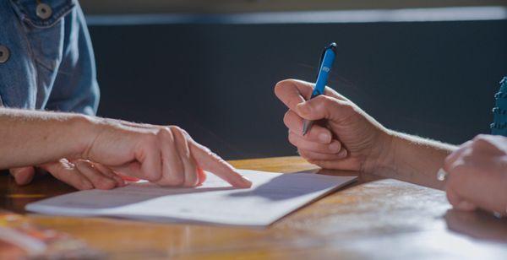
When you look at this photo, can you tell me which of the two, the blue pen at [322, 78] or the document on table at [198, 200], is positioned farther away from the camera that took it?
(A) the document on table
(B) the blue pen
B
